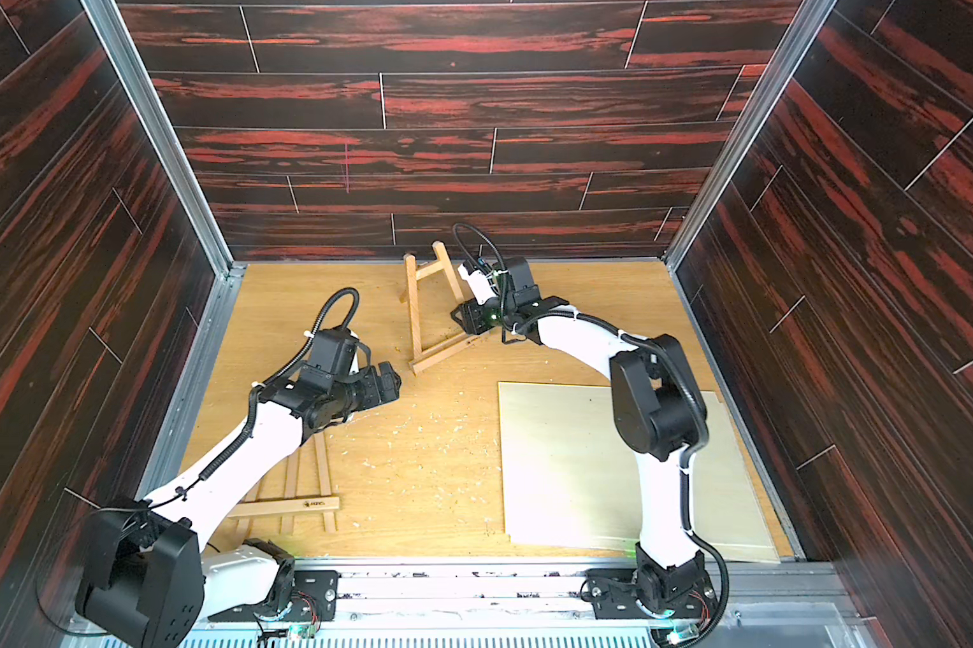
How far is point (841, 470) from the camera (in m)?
0.749
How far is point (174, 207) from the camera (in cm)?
104.2
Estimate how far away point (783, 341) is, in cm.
86.4
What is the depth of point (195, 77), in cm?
88.1
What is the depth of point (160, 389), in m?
0.971
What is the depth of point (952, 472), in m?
0.594
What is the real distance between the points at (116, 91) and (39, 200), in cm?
29.6
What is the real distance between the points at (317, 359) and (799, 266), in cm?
84.4
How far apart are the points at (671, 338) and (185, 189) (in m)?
1.010
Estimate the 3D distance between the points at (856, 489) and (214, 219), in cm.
135.2
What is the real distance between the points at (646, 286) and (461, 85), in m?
0.680
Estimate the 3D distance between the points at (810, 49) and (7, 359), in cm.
134.8
